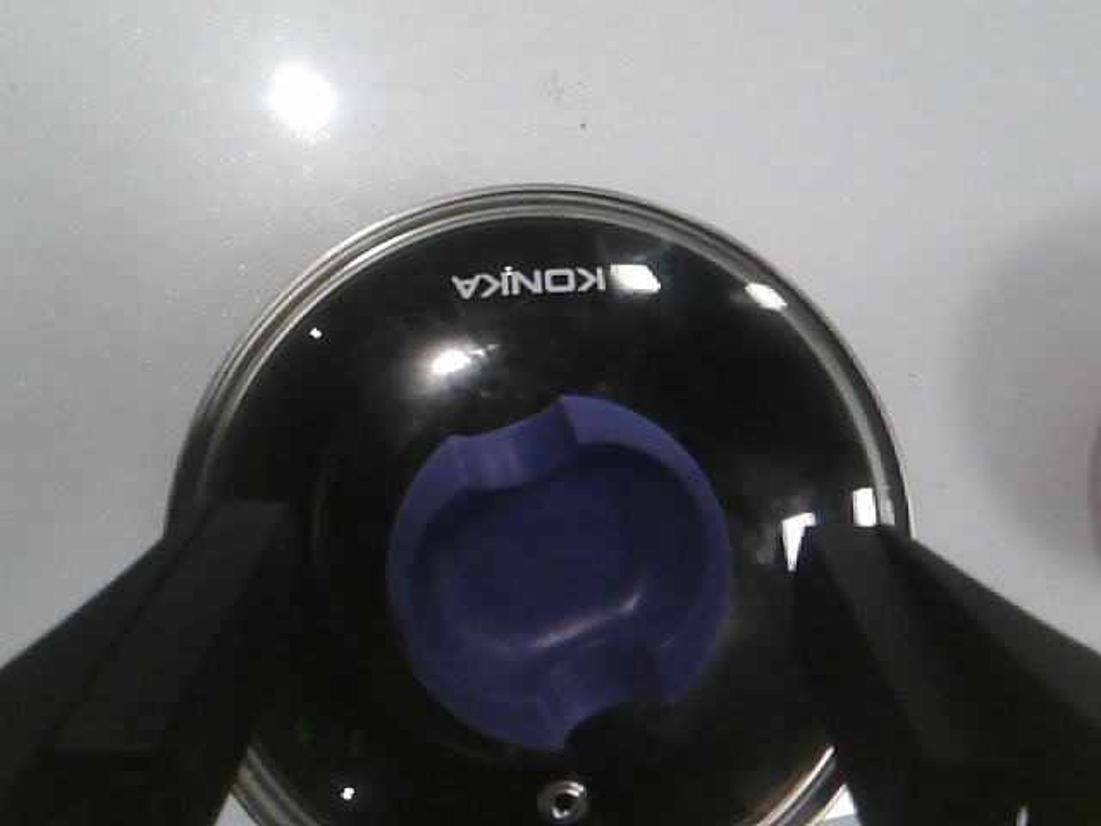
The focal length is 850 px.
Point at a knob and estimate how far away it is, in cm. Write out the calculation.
Pixel: (561, 596)
Endpoints: (402, 640), (716, 501)
Size in pixels = √((716 - 402)² + (640 - 501)²) = 343 px
Real size ≈ 5.7 cm
Distance = focal length × real size / size in pixels = 850 × 5.7 / 343 = 14.1 cm
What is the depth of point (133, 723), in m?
0.073
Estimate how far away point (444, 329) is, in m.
0.184
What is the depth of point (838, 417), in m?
0.189
